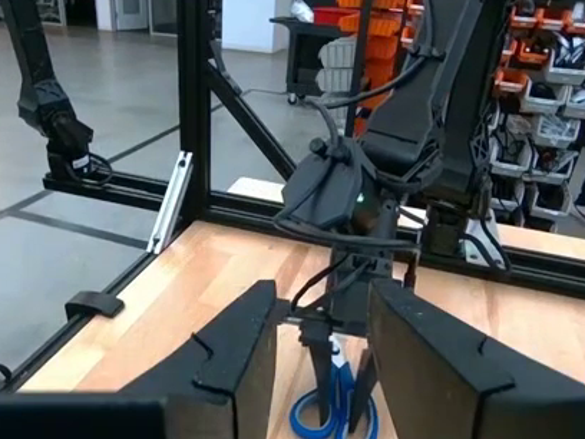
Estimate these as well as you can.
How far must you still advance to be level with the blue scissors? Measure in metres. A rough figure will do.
0.21 m.

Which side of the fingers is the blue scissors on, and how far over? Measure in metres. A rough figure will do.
0.04 m right.

